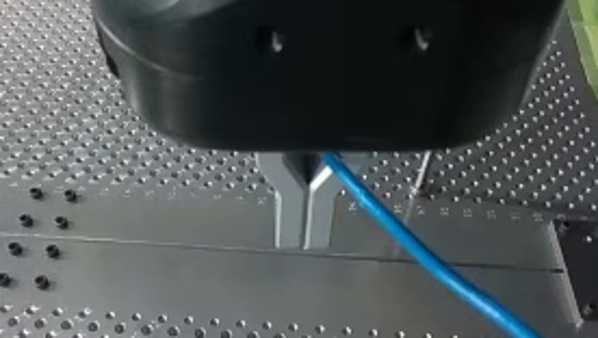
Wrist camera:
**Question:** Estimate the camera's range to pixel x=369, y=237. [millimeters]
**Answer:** Roughly 558 mm.

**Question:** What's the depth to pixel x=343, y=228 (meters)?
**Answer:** Roughly 0.563 m.

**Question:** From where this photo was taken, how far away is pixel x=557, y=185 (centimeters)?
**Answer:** Roughly 61.5 cm.

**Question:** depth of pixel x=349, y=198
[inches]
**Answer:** Roughly 23.2 in.

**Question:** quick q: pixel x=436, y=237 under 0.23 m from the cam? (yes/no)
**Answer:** No.

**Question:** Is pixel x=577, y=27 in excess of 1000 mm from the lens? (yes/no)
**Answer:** No.

